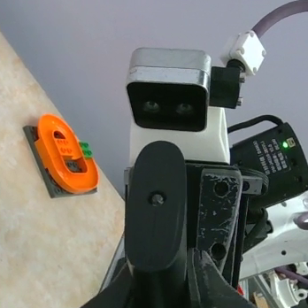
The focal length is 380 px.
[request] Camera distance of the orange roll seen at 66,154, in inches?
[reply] 26.0 inches.
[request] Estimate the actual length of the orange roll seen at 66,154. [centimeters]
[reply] 14.6 centimeters.
